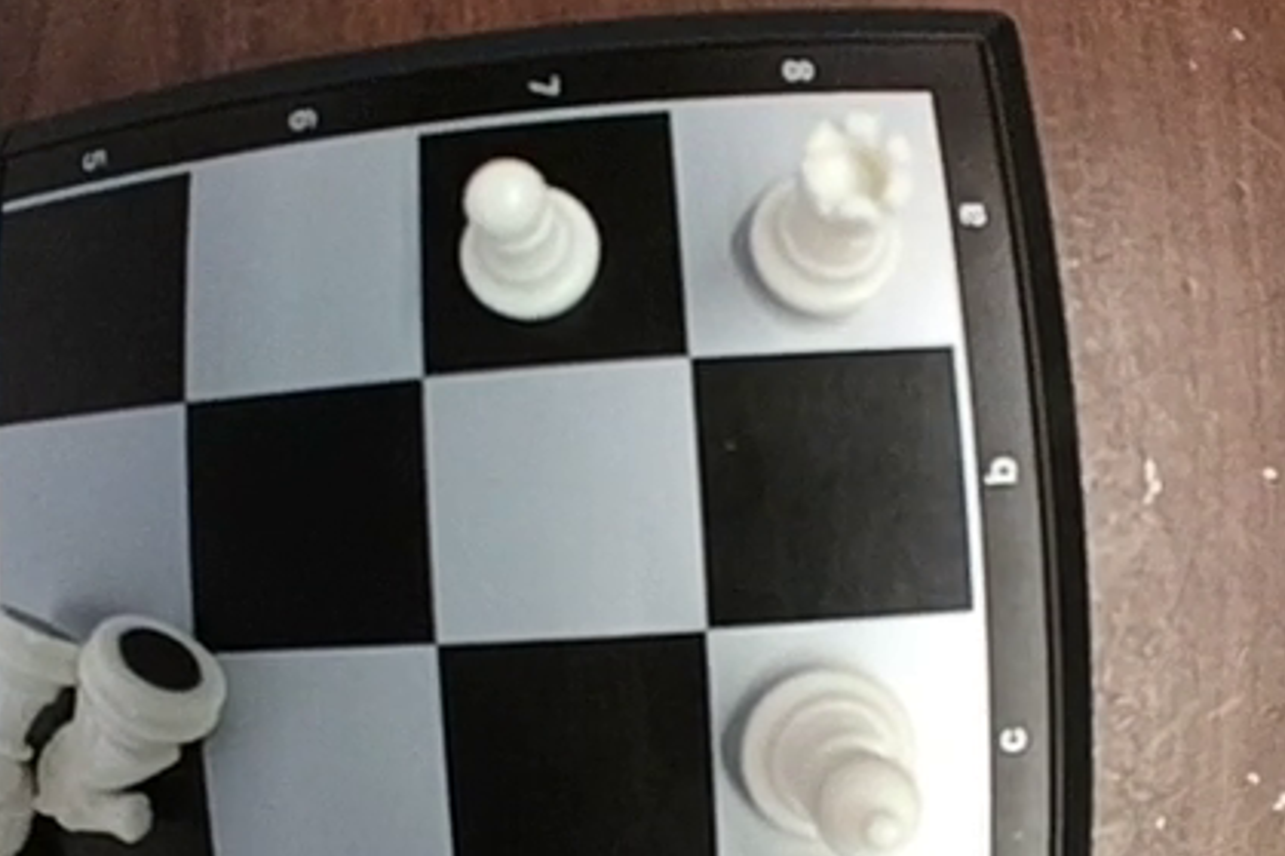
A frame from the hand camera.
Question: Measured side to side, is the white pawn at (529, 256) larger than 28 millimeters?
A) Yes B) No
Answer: B)

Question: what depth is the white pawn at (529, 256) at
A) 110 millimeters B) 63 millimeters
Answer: A)

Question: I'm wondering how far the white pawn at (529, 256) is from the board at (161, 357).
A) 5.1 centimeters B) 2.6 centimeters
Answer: A)

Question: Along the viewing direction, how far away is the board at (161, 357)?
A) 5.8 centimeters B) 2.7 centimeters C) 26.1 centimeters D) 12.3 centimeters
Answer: D)

